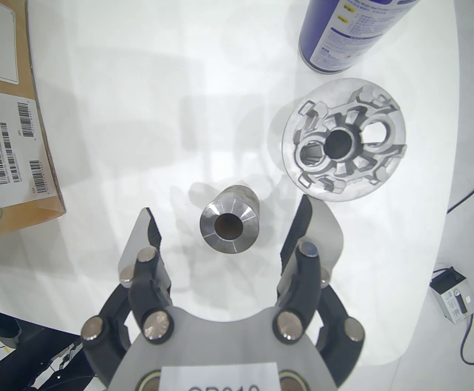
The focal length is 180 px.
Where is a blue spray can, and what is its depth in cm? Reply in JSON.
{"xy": [345, 32], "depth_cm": 7.8}
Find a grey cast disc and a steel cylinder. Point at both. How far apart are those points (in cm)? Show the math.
Grey cast disc: at (341, 140), depth ~ 8.9 cm
Steel cylinder: at (229, 222), depth ~ 11.5 cm
Difference in the image plane ~ 7.4 cm
Depth difference = 11.5 - 8.9 = 2.6 cm
Total distance = sqrt(difference in the image plane**2 + depth difference**2) = sqrt(7.4**2 + 2.6**2) = 7.8 cm
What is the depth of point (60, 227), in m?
0.202
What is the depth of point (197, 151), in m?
0.153
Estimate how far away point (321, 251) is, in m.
0.081
